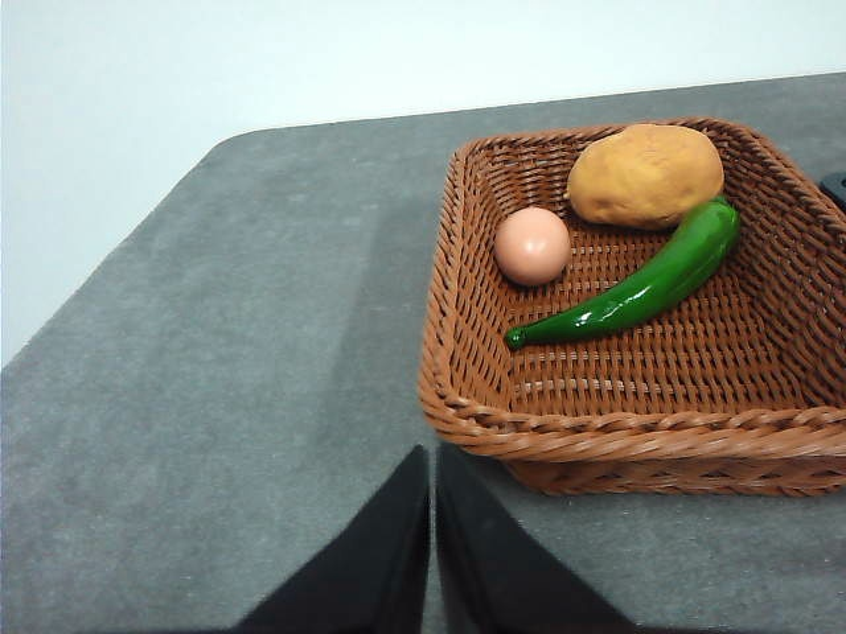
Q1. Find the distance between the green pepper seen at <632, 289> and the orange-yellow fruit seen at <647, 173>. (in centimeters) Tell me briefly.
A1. Looks like 9.2 cm.

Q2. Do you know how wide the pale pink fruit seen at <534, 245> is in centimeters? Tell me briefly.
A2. Around 4.2 cm, I'd say.

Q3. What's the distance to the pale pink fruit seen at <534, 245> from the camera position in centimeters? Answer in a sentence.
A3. The camera is 33.0 cm from the pale pink fruit seen at <534, 245>.

